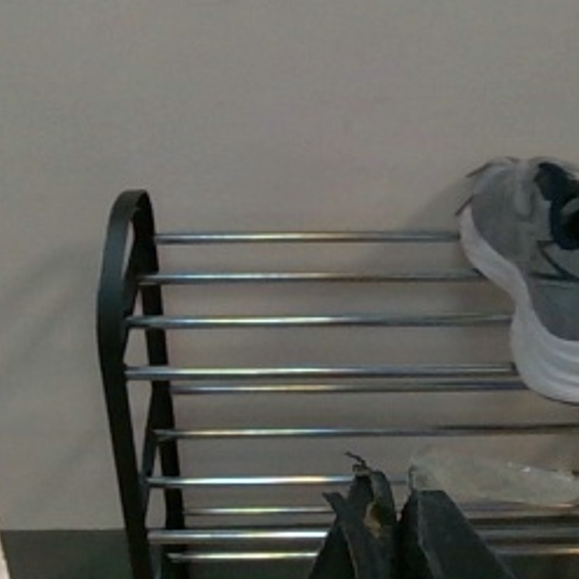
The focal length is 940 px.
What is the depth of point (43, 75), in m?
0.651
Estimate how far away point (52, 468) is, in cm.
92.0
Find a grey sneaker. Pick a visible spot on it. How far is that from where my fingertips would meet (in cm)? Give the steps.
Where the fingertips would meet: at (386, 496), depth ≈ 10.2 cm
Grey sneaker: at (552, 234), depth ≈ 54.6 cm
Forward = object depth - fingertip depth = 54.6 - 10.2 = 44.4 cm
Right of the fingertips ≈ 13.6 cm
Down from the fingertips ≈ -6.0 cm
Distance = sqrt(forward^2 + right^2 + down^2) = sqrt(44.4^2 + 13.6^2 + (-6.0)^2) = 46.8 cm
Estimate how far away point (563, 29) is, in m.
0.638
